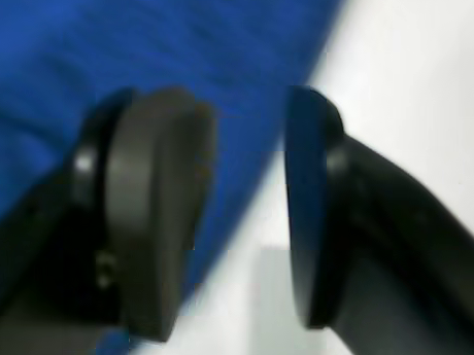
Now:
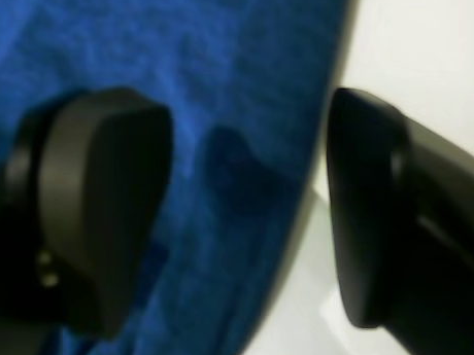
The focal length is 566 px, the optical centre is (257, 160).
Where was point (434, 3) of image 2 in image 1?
[401, 147]
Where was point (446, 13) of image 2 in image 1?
[406, 155]
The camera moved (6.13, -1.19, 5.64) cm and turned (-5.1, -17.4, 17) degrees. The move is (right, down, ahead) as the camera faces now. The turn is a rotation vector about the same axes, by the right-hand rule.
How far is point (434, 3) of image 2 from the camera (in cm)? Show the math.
Same point in image 1: (401, 147)
Lens distortion: small
Corrected for the turn = (401, 147) rotated by (5.1, 17.4, -17) degrees = (586, 16)
Parallax in x = 586 - 434 = 152 px
Pixels from centre = 586 - 257 = 329 px
Depth = (focal length · move right - pixels from centre · move ahead) / parallax = (566 · 6.13 - 329 · 5.64) / 152 = (3469.58 - 1855.56) / 152 = 1614.02 / 152 = 10.6 cm
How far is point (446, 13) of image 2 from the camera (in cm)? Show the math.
Same point in image 1: (406, 155)
Lens distortion: small
Corrected for the turn = (406, 155) rotated by (5.1, 17.4, -17) degrees = (595, 23)
Parallax in x = 595 - 446 = 149 px
Pixels from centre = 595 - 257 = 338 px
Depth = (focal length · move right - pixels from centre · move ahead) / parallax = (566 · 6.13 - 338 · 5.64) / 149 = (3469.58 - 1906.32) / 149 = 1563.26 / 149 = 10.5 cm
